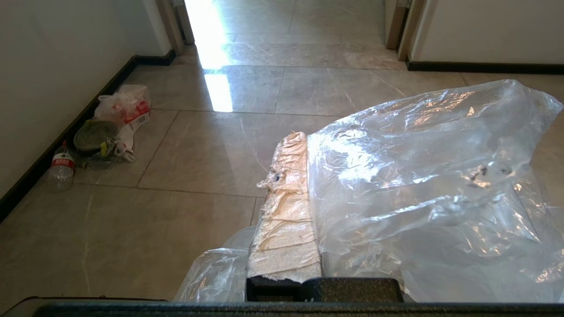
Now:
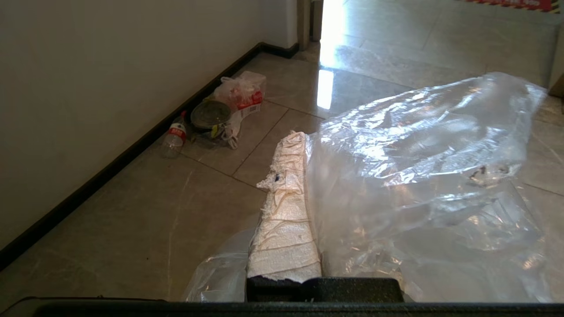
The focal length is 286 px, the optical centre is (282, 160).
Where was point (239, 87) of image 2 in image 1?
[120, 102]
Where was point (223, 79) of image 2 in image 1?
[100, 98]
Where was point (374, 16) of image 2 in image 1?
[241, 12]
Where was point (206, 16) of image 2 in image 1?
[60, 38]
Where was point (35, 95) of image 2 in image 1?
out of view
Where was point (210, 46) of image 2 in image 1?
[76, 68]
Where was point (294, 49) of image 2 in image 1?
[170, 56]
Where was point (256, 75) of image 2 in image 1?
[135, 86]
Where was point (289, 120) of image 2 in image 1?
[181, 121]
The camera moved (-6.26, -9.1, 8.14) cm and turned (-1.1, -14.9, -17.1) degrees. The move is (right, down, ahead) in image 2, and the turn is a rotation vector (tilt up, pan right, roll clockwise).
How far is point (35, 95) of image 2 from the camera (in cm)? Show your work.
In image 1: out of view, so can't triangulate
Estimated depth ≈ 70.8 cm
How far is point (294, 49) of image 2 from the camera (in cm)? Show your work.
In image 1: (170, 56)
Lens distortion: small
Without the rotation = (170, 56) rotated by (1.1, 14.9, 17.1) degrees = (282, 39)
Shift in x = 282 − 294 = -12 px
Pixels from centre = 282 − 282 = 0 px
Depth = (focal length × move right − pixels from centre × move ahead) ÷ shift = (286 × (-6.26) − 0 × 8.14) ÷ (-12) = (-1790.36 − 0) ÷ (-12) = -1790.36 ÷ (-12) = 149.2 cm
